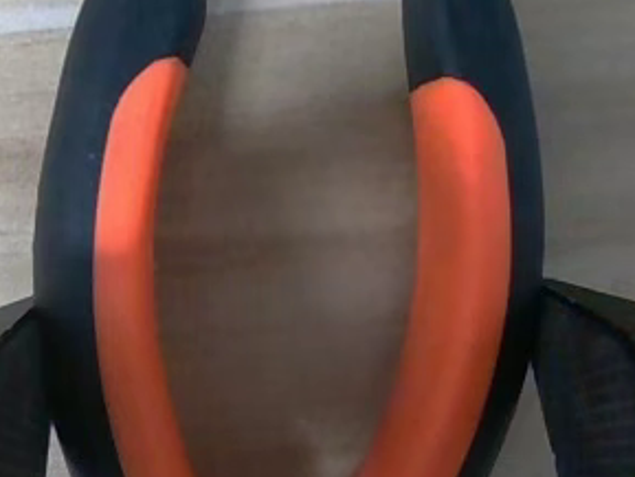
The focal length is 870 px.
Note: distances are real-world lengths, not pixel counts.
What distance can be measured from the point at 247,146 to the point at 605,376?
5.0cm

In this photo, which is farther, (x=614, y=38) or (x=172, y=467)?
(x=614, y=38)

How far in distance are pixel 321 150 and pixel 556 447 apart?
0.146 ft

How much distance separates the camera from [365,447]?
0.111m

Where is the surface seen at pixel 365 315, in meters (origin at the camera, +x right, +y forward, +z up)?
(0.006, 0.111, -0.010)

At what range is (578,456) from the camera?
9.0cm

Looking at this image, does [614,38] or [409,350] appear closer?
[409,350]

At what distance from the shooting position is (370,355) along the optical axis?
11.1cm

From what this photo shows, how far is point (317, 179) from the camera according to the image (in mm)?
111

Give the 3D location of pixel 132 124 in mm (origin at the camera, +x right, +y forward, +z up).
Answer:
(-20, 92, 12)

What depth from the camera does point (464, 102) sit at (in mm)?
97

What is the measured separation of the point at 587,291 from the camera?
0.095 meters

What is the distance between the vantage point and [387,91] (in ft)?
0.369

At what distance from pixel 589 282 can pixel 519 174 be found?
2.7cm

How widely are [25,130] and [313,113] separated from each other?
37 mm

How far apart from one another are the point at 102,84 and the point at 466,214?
0.041 metres

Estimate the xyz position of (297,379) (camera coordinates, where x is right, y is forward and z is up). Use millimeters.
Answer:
(-3, 109, -18)

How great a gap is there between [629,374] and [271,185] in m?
0.048

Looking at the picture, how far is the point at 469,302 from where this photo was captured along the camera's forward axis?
9.3 centimetres

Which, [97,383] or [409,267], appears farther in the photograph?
[409,267]

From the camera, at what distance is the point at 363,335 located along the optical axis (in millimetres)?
111
